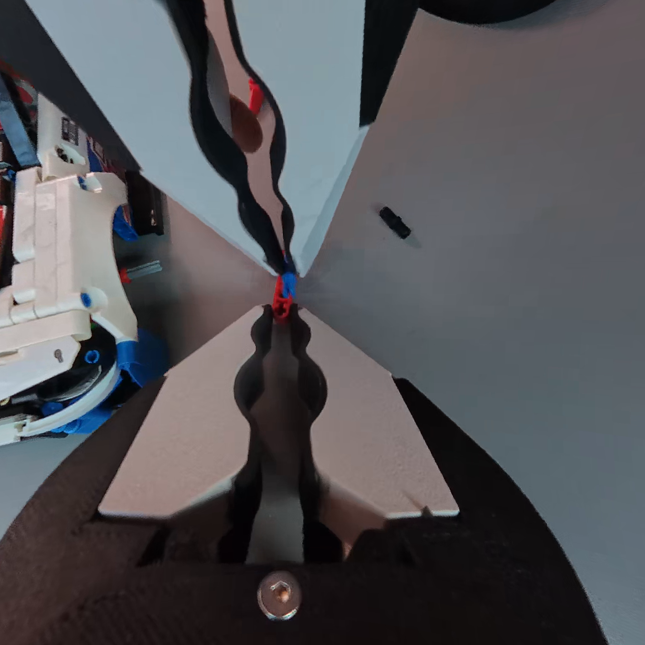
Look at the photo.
> the depth at the point at (627, 170) in centimetres?
about 17.7 centimetres
> Does the point at (174, 195) appear deeper in the image than the point at (45, 190)?
no
> What's the distance to the point at (398, 380) from the camera position in centimetres?
about 9.8 centimetres
> For this image, determine the depth of the point at (317, 555). [centimetres]
about 12.4 centimetres
> Which is the more distant of the point at (371, 252) and the point at (100, 536)?
the point at (371, 252)
> I want to know how far the point at (371, 252) is from the point at (174, 195). [centimetres]
about 9.1 centimetres
